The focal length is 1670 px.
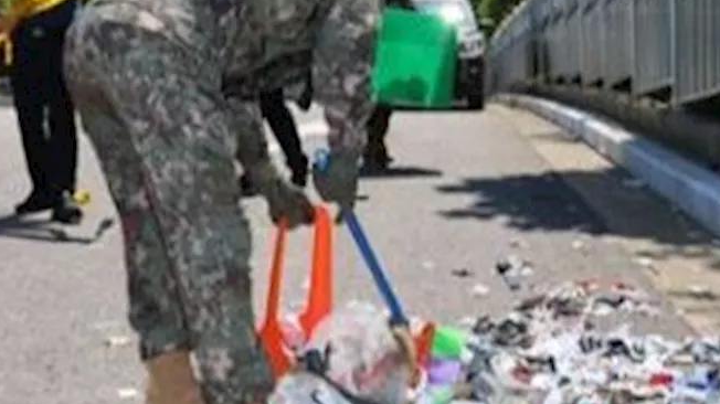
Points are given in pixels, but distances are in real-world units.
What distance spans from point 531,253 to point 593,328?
6.65 feet

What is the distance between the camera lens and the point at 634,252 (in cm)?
830

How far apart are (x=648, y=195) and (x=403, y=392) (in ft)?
20.2

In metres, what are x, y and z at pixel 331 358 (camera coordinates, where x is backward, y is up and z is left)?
(-4.90, -0.46, 0.08)

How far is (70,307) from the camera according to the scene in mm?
6992

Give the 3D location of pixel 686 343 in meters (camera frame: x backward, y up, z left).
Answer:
(-5.98, -0.51, -1.17)

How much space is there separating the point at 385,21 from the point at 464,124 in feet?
39.5

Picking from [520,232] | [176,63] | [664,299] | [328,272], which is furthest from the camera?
[520,232]

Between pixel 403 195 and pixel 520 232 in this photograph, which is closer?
pixel 520 232

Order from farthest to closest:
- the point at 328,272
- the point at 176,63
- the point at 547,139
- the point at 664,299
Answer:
the point at 547,139
the point at 664,299
the point at 328,272
the point at 176,63

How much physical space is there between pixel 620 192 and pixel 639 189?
24 centimetres

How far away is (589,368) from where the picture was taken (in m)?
5.51

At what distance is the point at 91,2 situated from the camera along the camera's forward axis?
4405 mm

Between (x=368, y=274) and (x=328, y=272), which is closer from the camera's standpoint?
(x=328, y=272)

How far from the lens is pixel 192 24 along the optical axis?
4.33 metres

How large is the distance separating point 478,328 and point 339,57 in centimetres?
223

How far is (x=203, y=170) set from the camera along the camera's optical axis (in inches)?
168

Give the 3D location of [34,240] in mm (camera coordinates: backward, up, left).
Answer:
(-8964, -201, 1726)

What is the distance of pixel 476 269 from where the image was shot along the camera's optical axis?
784 centimetres

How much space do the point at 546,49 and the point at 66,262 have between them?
17316 mm

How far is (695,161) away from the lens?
11239 mm

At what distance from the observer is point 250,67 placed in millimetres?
4572

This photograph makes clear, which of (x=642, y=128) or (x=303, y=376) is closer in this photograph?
(x=303, y=376)
